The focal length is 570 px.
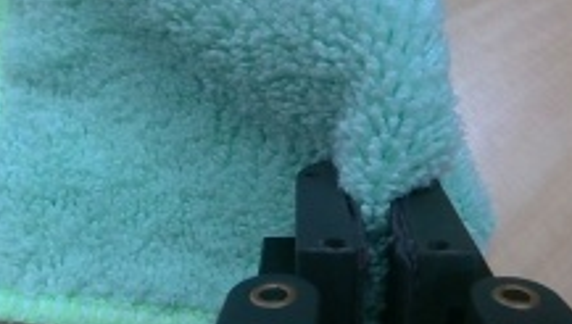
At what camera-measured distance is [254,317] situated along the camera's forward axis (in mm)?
69

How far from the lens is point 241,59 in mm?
105

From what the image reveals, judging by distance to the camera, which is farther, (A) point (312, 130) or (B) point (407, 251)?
(A) point (312, 130)

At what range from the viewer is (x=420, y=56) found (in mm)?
98

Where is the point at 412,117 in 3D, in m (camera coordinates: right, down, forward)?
(0.021, -0.007, 0.096)

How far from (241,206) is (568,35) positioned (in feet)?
0.337

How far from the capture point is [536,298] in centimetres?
7.0

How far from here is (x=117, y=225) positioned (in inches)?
4.31

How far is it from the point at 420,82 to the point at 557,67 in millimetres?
71

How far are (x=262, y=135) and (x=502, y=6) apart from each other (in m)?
0.085

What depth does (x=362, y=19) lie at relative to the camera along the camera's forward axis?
99mm

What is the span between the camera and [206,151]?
113 millimetres

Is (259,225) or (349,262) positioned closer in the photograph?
(349,262)

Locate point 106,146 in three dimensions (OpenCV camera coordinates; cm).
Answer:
(-3.5, -0.3, 11.5)

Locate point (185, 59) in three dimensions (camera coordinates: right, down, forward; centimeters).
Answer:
(-1.8, -1.9, 11.0)

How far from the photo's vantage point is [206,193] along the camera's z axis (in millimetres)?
112

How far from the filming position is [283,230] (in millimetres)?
109

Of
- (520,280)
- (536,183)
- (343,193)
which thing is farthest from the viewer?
(536,183)

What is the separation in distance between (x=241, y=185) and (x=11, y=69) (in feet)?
0.173

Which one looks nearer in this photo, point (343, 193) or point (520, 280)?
point (520, 280)

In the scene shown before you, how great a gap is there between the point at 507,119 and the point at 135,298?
0.315ft

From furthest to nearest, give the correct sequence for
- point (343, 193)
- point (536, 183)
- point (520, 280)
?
1. point (536, 183)
2. point (343, 193)
3. point (520, 280)
